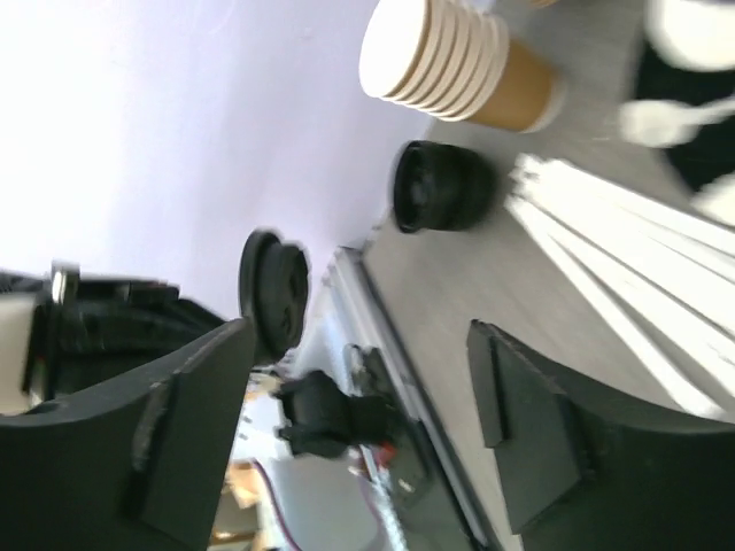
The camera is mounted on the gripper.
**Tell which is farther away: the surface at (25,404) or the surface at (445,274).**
the surface at (445,274)

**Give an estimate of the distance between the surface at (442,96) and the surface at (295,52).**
27.6 cm

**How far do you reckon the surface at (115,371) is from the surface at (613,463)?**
25.4 cm

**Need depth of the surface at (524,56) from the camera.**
37.7 cm

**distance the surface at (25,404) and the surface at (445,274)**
40.1 cm

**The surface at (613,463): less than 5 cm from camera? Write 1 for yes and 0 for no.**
0

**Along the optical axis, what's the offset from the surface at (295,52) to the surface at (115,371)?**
-30.5 cm

